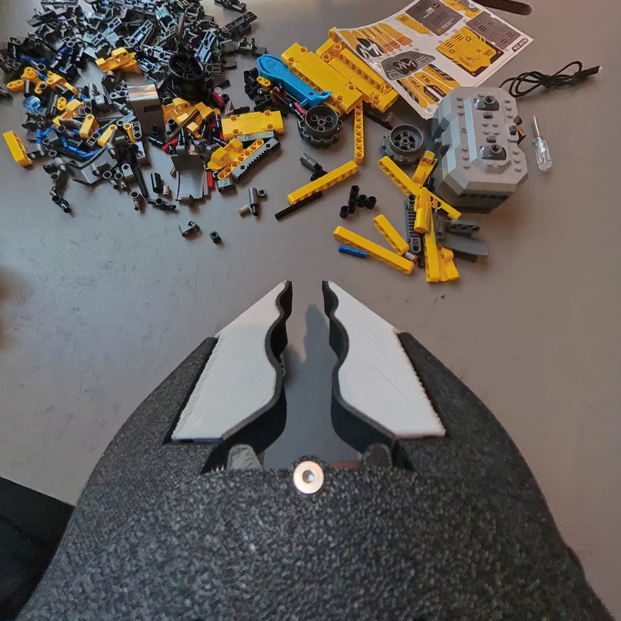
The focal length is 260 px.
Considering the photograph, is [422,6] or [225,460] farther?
[422,6]

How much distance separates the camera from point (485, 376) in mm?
198

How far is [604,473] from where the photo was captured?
0.598ft

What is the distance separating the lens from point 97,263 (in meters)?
0.216

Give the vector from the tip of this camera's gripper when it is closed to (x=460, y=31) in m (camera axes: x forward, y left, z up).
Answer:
(0.133, -0.164, 0.292)

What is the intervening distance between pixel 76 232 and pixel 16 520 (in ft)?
0.950

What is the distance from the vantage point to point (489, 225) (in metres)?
0.229

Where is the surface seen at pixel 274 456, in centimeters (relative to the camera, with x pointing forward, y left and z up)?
(18.3, 2.6, -10.3)

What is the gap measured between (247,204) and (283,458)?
20.7 centimetres

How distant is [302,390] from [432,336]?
0.110 metres

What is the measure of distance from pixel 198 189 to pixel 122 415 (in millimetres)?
192

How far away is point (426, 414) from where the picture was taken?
68 mm

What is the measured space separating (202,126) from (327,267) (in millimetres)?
177

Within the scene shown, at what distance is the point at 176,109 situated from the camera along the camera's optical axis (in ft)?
0.821

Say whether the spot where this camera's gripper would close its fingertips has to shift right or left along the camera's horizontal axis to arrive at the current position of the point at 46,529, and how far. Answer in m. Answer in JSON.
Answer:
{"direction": "left", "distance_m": 0.268}

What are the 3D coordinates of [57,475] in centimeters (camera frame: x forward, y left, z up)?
(17.8, 17.2, -11.3)

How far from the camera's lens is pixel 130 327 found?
0.204 metres

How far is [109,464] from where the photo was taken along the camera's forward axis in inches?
2.25

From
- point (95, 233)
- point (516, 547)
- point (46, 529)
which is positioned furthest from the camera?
point (46, 529)

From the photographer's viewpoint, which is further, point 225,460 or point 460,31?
point 460,31

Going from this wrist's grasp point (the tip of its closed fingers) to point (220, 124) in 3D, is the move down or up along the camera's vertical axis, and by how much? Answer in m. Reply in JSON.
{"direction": "up", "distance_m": 0.159}

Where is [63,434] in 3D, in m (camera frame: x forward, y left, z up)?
(0.184, 0.174, -0.087)

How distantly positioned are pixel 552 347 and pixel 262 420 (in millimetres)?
243

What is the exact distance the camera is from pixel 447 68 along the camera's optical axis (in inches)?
10.68

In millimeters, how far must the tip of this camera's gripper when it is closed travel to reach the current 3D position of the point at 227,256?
102

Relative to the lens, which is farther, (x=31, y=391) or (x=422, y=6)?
(x=422, y=6)

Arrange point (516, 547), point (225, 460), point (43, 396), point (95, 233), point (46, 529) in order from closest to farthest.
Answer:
1. point (516, 547)
2. point (225, 460)
3. point (43, 396)
4. point (95, 233)
5. point (46, 529)
